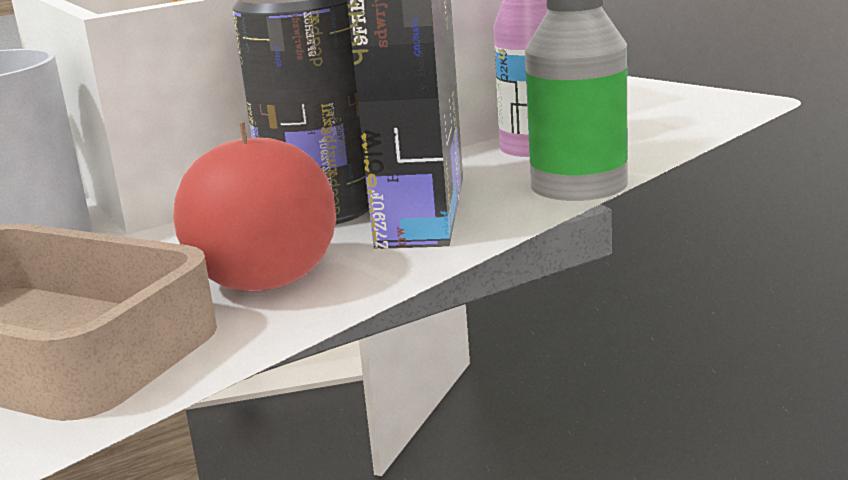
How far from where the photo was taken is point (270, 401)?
79.08 inches

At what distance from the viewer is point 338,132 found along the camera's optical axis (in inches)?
21.59

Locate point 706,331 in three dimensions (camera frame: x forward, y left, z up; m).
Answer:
(2.130, -0.580, -0.188)

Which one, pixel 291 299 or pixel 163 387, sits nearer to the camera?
pixel 163 387

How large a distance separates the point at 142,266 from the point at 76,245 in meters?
0.039

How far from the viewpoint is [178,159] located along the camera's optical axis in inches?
22.99

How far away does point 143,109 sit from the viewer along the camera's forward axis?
1.855 feet

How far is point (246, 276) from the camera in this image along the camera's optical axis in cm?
46.8

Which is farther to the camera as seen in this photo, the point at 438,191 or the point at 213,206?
the point at 438,191

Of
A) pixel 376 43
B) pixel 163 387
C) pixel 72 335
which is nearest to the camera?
pixel 72 335

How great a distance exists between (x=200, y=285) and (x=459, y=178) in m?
0.200

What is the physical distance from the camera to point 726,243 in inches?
99.79

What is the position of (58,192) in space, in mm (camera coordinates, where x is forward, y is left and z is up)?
(554, 195, 25)

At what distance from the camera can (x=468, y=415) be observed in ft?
6.251

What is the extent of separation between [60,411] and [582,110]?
0.305m

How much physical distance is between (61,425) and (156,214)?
0.210 meters

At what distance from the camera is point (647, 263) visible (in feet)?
8.080
